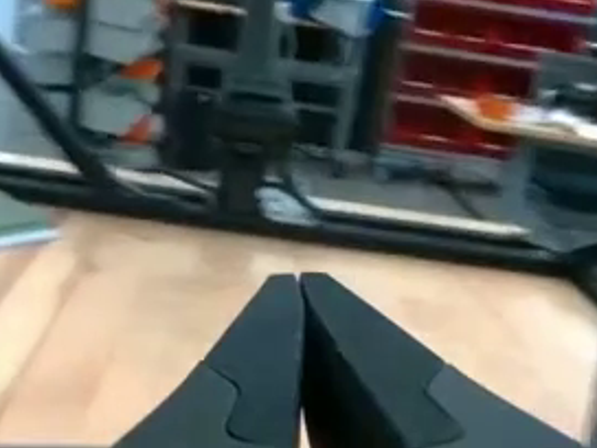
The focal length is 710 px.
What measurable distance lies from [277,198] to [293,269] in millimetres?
138

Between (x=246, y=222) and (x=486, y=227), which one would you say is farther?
(x=486, y=227)

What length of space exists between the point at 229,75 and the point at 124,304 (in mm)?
279

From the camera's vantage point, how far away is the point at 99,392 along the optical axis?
43.6cm

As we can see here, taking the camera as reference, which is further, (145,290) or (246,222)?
(246,222)

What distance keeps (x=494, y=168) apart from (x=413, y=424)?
501.0cm

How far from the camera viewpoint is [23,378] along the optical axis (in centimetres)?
43.2

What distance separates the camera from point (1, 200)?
695 mm

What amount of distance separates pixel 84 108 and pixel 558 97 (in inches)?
73.37

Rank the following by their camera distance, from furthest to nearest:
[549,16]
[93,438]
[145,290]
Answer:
1. [549,16]
2. [145,290]
3. [93,438]

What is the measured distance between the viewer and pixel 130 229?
0.719 m

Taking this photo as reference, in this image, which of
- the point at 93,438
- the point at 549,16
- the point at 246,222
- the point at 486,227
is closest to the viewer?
the point at 93,438

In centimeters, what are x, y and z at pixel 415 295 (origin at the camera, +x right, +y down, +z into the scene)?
(10.7, 6.5, 68.5)

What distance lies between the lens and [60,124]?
715mm

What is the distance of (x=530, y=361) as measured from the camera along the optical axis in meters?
0.592

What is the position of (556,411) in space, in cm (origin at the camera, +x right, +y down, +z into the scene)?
(17.7, 13.0, 52.3)

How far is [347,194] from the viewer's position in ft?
14.067

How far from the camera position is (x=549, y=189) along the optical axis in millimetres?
3327

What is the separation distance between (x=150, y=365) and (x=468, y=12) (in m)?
4.430

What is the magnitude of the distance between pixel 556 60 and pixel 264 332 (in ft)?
10.218

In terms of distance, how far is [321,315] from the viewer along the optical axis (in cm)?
9.0

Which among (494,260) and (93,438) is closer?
(93,438)

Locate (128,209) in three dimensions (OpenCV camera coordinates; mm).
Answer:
(-184, -16, 747)
